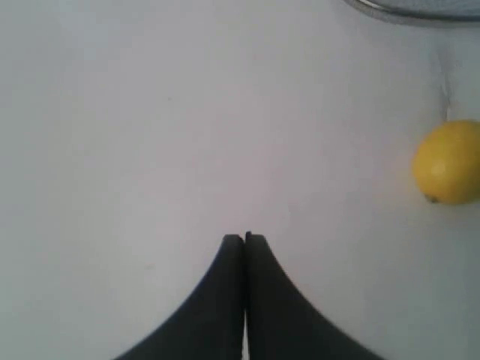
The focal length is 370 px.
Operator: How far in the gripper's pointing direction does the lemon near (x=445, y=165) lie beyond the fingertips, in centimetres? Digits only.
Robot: 12.7
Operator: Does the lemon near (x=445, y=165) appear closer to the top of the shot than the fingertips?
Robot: yes
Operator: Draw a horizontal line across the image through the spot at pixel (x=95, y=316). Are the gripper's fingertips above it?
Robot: yes
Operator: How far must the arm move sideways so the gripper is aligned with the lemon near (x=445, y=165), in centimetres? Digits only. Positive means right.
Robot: 13.4
